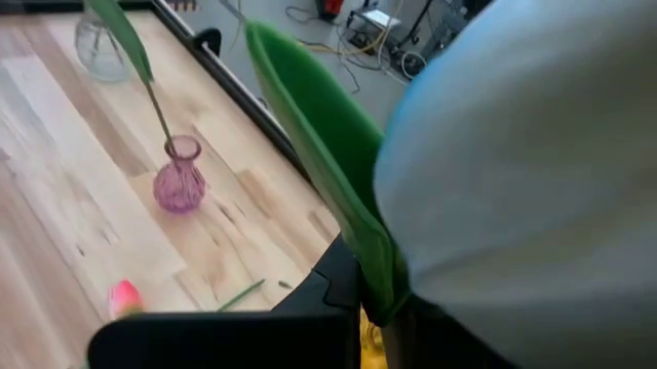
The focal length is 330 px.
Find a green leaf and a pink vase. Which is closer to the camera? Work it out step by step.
Green leaf: pixel (136, 46), depth ≈ 26.4 cm
Pink vase: pixel (179, 183), depth ≈ 38.8 cm
Comparison: 26.4 < 38.8
Closer: green leaf
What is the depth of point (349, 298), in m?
0.062
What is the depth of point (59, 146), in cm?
42.8
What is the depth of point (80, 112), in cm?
47.1
